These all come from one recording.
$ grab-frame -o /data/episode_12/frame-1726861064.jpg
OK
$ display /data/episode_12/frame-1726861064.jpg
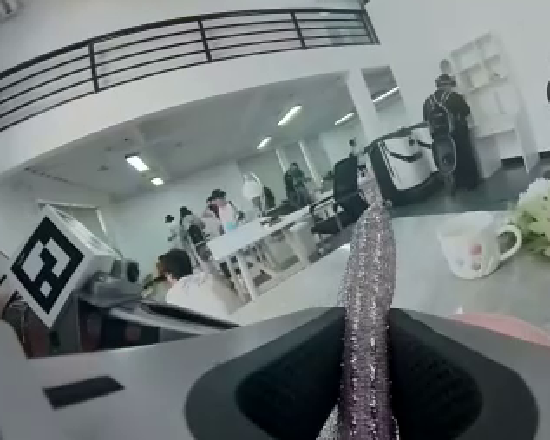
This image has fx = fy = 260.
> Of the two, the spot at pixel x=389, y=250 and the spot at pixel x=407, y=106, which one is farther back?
the spot at pixel x=407, y=106
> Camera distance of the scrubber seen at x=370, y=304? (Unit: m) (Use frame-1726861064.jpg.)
0.10 meters
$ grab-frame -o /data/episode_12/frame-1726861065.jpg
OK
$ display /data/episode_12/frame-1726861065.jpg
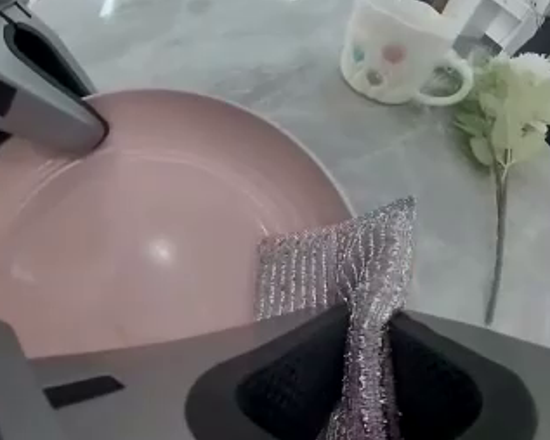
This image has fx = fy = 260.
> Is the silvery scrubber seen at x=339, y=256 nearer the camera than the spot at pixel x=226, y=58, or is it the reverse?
the silvery scrubber seen at x=339, y=256
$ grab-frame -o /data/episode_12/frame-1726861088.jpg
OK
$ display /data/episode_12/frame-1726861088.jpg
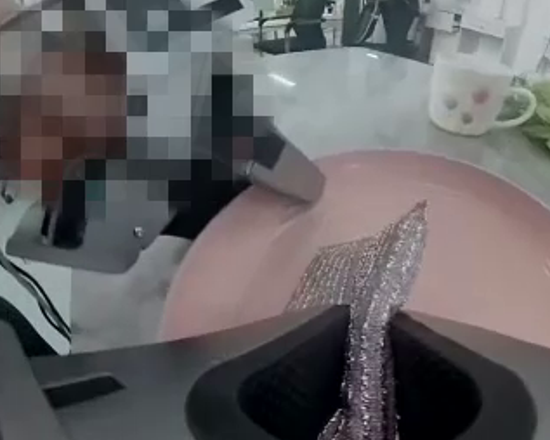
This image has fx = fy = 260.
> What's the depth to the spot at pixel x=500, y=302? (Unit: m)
0.12 meters
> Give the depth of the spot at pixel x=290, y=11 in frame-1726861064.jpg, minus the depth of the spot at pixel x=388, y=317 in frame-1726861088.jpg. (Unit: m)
3.30 meters
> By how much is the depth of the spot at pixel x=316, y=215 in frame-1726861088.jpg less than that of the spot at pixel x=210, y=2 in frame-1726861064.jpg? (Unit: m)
2.98 meters
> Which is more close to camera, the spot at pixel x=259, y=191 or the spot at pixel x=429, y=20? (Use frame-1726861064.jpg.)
the spot at pixel x=259, y=191
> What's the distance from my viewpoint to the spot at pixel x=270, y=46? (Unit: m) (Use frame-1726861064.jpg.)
3.44 meters
